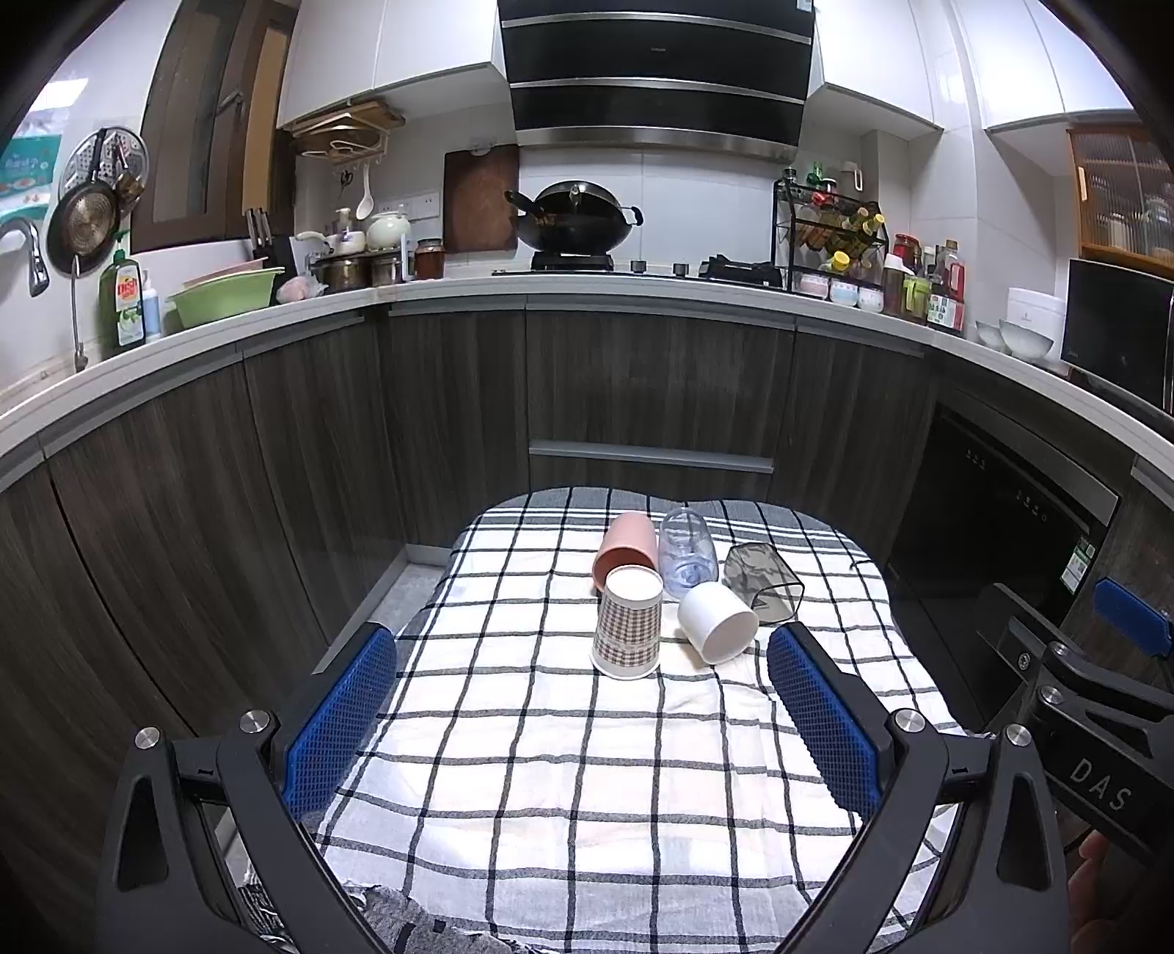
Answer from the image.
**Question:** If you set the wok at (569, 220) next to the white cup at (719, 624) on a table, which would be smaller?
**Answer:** white cup

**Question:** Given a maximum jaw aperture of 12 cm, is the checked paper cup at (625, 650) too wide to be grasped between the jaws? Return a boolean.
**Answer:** false

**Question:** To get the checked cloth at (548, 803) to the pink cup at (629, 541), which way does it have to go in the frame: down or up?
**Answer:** up

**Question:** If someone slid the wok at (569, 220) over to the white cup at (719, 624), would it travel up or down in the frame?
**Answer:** down

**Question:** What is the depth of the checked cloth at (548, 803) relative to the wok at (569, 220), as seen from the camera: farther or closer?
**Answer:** closer

